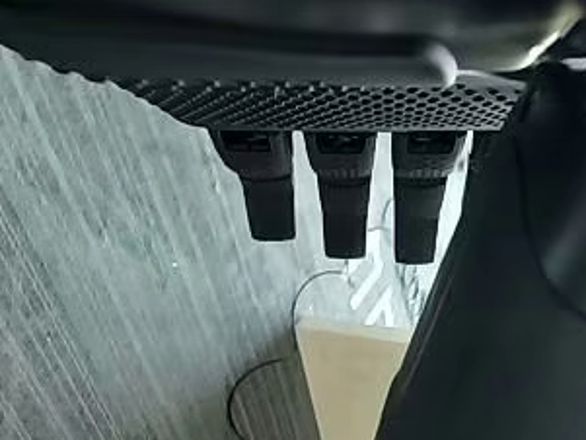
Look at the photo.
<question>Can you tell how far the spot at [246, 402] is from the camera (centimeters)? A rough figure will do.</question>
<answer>132 cm</answer>
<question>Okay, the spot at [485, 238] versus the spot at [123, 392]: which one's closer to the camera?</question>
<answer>The spot at [485, 238]</answer>
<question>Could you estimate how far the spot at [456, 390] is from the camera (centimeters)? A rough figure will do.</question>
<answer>7 cm</answer>
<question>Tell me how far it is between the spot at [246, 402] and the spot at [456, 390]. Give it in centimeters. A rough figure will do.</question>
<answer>131 cm</answer>
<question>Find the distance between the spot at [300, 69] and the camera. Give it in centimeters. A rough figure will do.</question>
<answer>7 cm</answer>
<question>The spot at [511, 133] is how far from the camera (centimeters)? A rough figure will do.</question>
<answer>6 cm</answer>
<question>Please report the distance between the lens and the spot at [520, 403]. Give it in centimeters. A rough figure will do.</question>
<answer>6 cm</answer>
